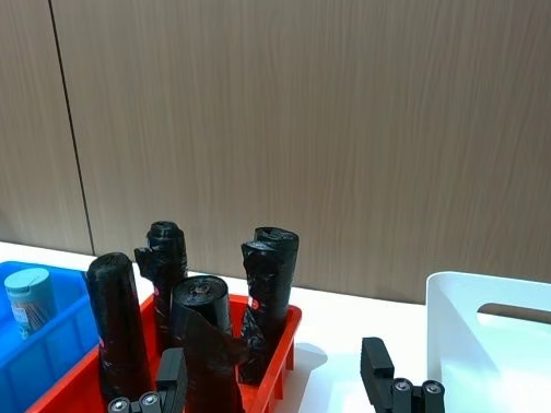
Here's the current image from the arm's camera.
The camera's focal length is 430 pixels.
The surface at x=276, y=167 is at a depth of 0.60 meters.
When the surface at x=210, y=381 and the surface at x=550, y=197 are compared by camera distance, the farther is the surface at x=550, y=197.
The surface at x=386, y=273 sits 0.61 meters from the camera.
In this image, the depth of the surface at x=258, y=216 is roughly 0.64 meters.
